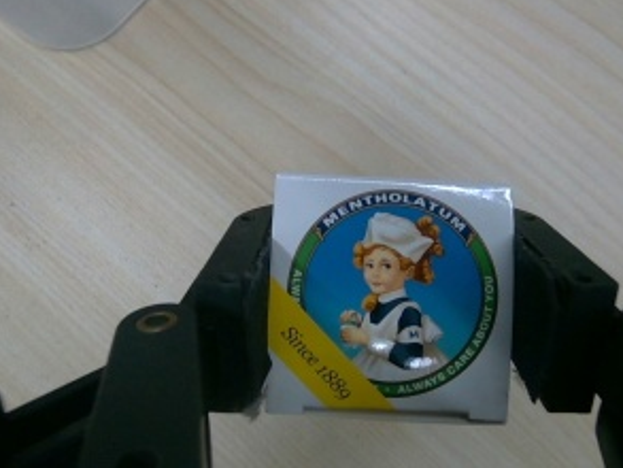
Set the gripper width for the small Mentholatum box: how wide is it, in mm?
Answer: 44 millimetres, roughly.
distance camera the small Mentholatum box
Answer in mm.
Answer: Close to 85 millimetres.
